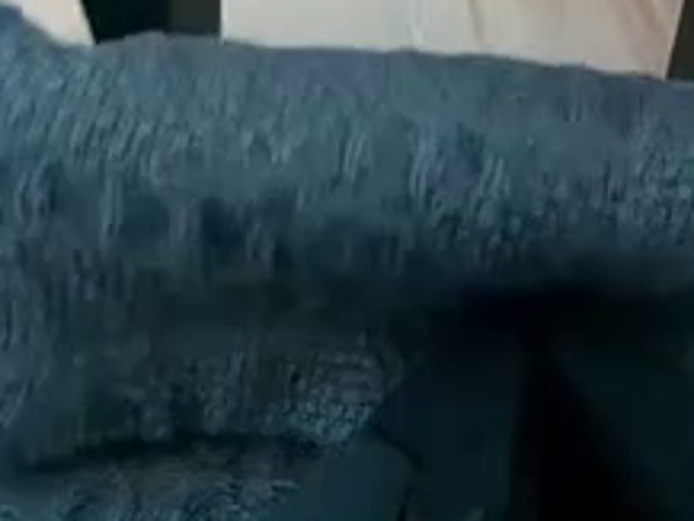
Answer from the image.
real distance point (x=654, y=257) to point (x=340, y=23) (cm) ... 7.8
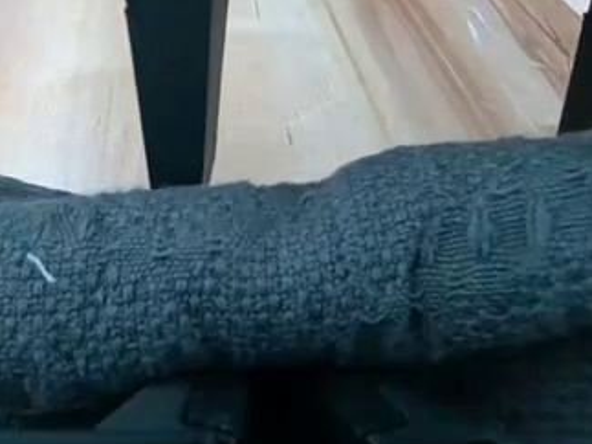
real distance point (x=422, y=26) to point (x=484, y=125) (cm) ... 5.5
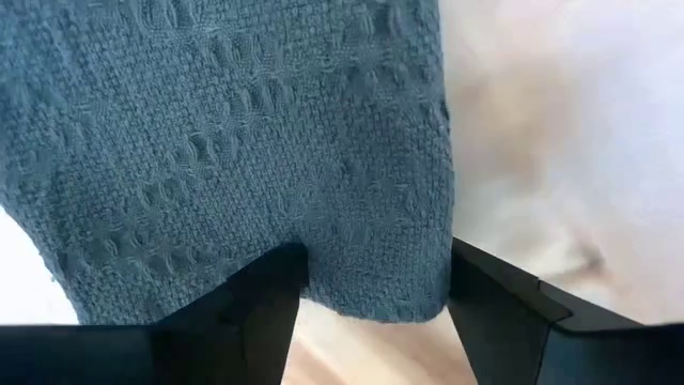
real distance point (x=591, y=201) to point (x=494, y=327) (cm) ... 4.9
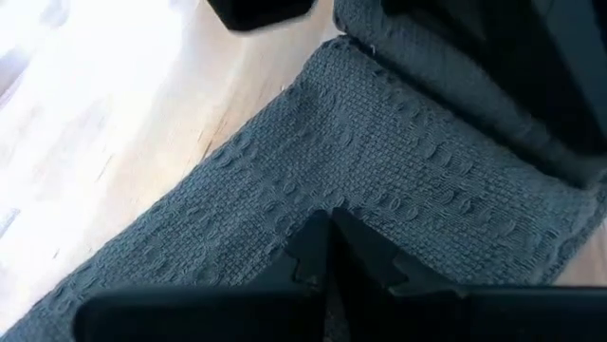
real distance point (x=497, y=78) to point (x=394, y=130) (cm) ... 3.7
